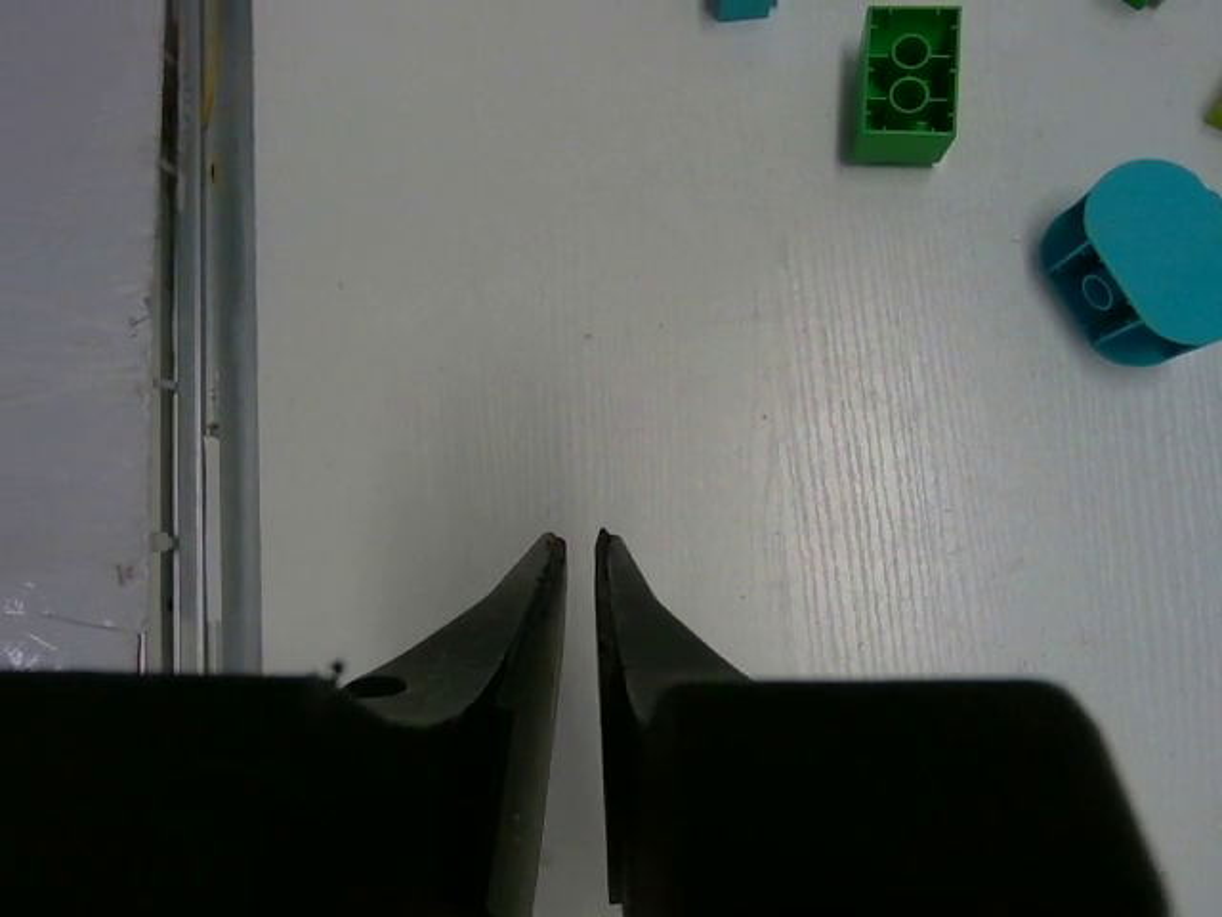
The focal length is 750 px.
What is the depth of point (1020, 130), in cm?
27.2
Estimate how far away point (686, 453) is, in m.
0.274
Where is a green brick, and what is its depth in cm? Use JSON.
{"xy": [905, 125], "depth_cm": 26.2}
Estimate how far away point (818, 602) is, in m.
0.264
